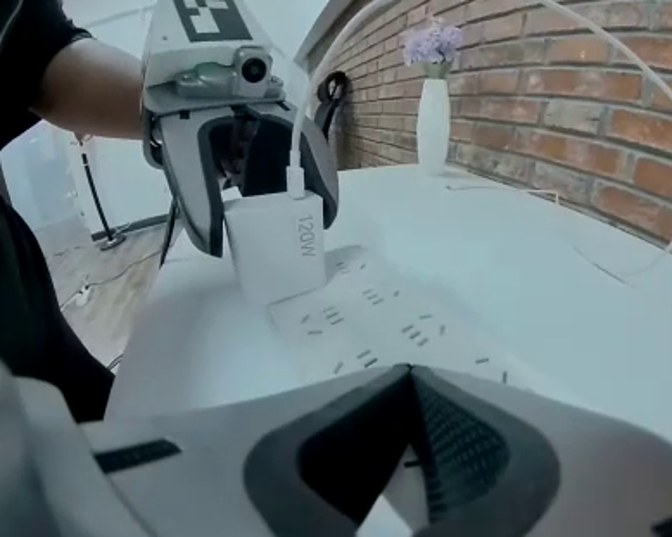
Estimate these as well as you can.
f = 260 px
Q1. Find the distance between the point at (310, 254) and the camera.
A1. Close to 18.2 cm.

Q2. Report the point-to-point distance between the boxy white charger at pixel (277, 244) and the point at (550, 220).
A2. ~38.1 cm

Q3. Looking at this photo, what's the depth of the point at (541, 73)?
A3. It's about 29.2 cm away.

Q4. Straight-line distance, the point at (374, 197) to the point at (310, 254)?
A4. Estimated: 30.0 cm.

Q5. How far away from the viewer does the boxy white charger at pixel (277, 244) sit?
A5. I'd estimate 16.8 cm.

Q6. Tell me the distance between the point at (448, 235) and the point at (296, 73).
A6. Looks like 256.9 cm.

